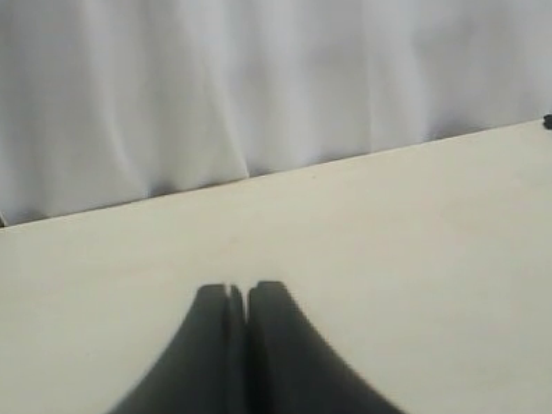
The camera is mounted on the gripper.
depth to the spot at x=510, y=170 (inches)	25.4
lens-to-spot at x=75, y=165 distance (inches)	26.5
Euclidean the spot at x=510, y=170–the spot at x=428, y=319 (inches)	9.3
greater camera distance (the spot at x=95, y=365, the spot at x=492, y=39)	spot at x=492, y=39
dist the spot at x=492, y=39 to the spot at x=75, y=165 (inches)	17.1
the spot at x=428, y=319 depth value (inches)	18.5
